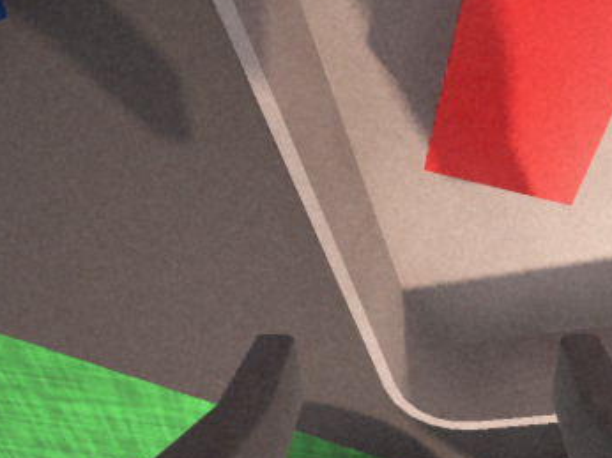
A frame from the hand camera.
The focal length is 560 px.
<question>I want to know how far the surface at (55, 418) is from the block at (561, 6). Report lengths in mm. No need to be exact.</question>
<answer>about 281 millimetres</answer>
<question>Which object has the greater depth, the surface at (437, 190) or the surface at (55, 418)?</question>
<answer>the surface at (55, 418)</answer>
<question>i need the depth for the block at (561, 6)
Report lengths in mm. No need to be exact.</question>
<answer>about 110 millimetres</answer>
<question>The surface at (73, 73) and the surface at (137, 313): which one is nearer to the camera?</question>
<answer>the surface at (73, 73)</answer>
<question>For the surface at (94, 349) and the surface at (354, 152), how much farther from the camera is the first, in mm? No need to be exact.</question>
<answer>about 84 millimetres</answer>
<question>What is the distance between the camera and the surface at (124, 48), in mm? No need to be exact.</question>
<answer>about 175 millimetres</answer>
